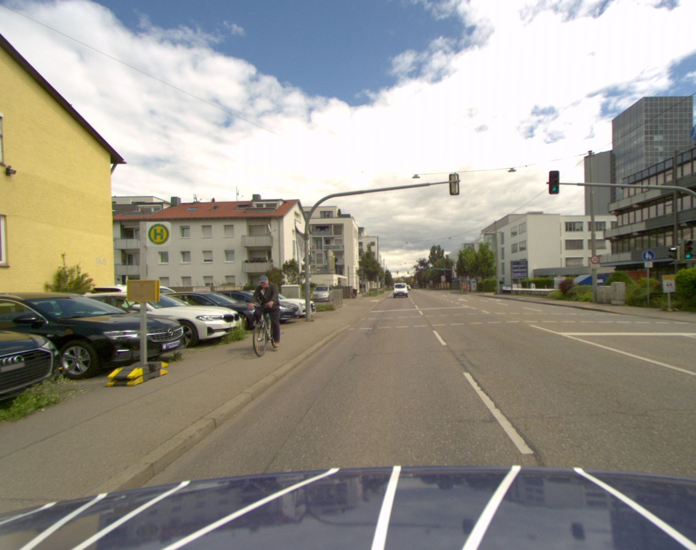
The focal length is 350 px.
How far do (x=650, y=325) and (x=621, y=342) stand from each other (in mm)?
5882

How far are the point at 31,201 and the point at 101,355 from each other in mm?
11486

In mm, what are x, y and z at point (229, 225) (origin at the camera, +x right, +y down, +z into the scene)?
(-12219, -5170, 40214)

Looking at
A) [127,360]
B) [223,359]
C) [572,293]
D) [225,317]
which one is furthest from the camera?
[572,293]

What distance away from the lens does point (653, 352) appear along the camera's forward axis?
23.4ft

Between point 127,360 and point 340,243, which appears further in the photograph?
point 340,243

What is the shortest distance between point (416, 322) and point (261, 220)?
89.5 ft

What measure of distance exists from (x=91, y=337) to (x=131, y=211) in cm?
4318

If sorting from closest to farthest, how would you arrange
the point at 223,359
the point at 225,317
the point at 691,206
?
1. the point at 223,359
2. the point at 225,317
3. the point at 691,206

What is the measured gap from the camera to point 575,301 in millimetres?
24511

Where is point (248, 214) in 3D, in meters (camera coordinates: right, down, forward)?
(-10.12, -6.32, 39.74)

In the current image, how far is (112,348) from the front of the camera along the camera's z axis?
6355 mm

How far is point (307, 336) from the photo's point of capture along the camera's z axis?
38.8 ft

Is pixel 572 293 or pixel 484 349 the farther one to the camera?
pixel 572 293

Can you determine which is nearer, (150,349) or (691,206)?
(150,349)

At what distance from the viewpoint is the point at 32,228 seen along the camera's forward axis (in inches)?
570

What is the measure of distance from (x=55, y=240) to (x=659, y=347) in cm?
2050

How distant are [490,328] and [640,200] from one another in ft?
143

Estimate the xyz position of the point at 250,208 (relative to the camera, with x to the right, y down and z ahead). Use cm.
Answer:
(-1008, -705, 4044)

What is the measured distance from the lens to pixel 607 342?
858 cm

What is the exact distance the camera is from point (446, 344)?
9.69 meters

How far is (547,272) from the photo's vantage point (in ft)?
201

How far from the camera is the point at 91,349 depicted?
6.41 meters
